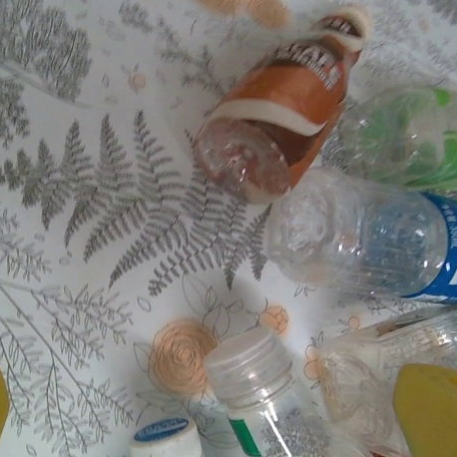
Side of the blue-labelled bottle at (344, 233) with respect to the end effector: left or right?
Right.
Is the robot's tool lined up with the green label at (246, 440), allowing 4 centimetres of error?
No.
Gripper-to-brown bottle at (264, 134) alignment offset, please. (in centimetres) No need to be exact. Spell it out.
Three centimetres right / four centimetres up.
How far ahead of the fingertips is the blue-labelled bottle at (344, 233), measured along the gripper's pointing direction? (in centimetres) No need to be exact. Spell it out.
Ten centimetres.
